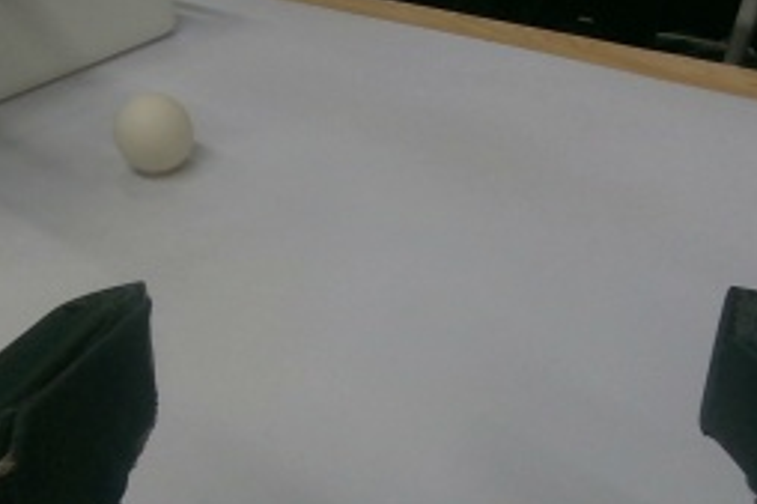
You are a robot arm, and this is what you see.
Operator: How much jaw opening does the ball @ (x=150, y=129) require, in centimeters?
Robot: 3.8 centimeters
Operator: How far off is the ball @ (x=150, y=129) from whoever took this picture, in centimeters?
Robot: 31.5 centimeters
